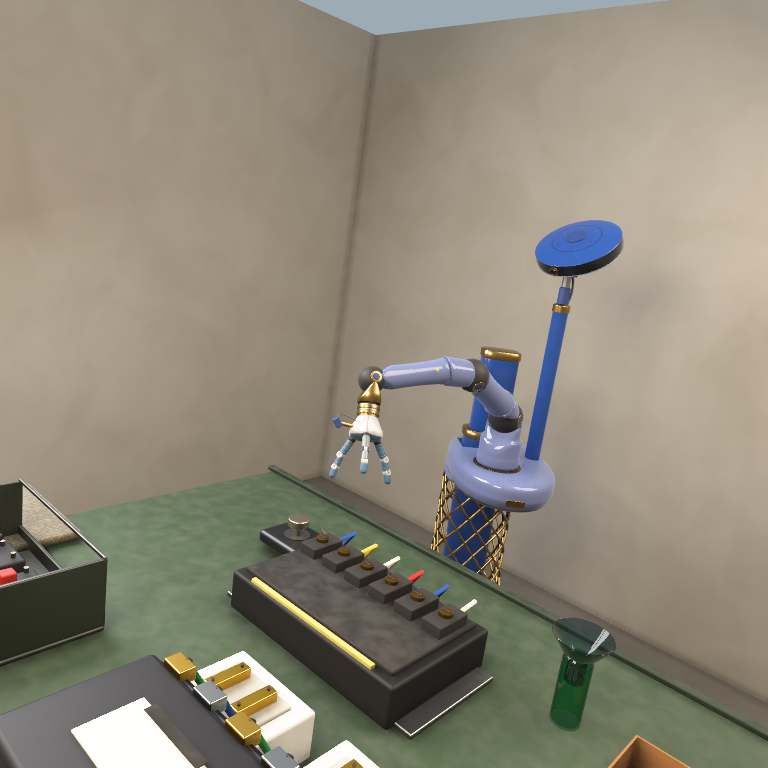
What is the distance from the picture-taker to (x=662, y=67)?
277.5 cm

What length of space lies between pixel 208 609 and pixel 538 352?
2.23 metres

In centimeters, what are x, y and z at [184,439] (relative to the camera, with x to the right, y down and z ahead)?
(-106.6, 29.6, 356.4)

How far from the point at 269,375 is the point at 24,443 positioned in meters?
1.34

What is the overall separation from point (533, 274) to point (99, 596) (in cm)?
251.6

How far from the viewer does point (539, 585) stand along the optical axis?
3.36 m

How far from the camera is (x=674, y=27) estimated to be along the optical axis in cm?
273.1

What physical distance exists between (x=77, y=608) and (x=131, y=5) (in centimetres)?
259.3

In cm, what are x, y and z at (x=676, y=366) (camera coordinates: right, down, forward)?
(124.0, -7.4, 282.7)

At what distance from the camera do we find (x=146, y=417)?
11.041 feet

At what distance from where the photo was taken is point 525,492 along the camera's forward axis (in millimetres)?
2082

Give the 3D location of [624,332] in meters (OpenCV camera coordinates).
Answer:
(1.070, -0.229, 2.968)

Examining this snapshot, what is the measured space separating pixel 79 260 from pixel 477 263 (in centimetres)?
190.2

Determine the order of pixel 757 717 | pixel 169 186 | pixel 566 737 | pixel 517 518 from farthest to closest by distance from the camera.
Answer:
pixel 517 518 > pixel 169 186 > pixel 757 717 > pixel 566 737

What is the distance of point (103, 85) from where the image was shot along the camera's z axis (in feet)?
9.25

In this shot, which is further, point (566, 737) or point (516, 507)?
point (516, 507)

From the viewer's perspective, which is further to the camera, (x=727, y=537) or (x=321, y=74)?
(x=321, y=74)

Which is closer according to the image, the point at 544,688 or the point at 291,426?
the point at 544,688

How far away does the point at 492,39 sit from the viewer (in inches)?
130.20

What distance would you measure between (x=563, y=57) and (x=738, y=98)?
825 millimetres

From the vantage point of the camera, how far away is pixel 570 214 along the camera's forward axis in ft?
10.17

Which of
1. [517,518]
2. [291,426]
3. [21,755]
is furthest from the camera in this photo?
[291,426]

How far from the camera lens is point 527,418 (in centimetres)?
333.4
